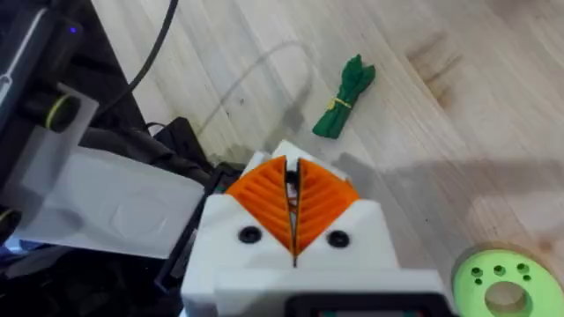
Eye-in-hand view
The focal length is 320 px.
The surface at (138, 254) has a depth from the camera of 20.6 cm.
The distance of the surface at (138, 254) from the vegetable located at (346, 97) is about 26.1 cm.
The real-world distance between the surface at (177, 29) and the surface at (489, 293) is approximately 51.2 cm.
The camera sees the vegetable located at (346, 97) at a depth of 36.5 cm.
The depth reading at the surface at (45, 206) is 16.7 cm.
